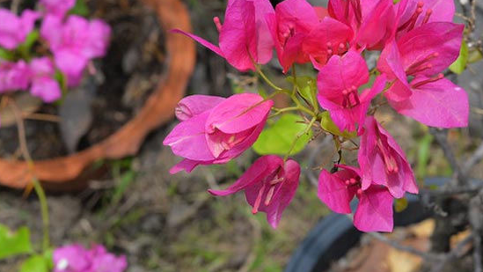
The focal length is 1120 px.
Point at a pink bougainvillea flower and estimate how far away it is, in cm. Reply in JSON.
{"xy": [215, 128], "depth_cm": 49.0}
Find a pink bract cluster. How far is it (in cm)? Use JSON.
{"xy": [346, 85], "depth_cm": 48.1}
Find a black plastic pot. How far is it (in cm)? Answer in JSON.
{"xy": [414, 212], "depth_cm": 80.9}
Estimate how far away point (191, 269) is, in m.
0.983
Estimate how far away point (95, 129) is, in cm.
97.4
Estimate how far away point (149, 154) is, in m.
1.006
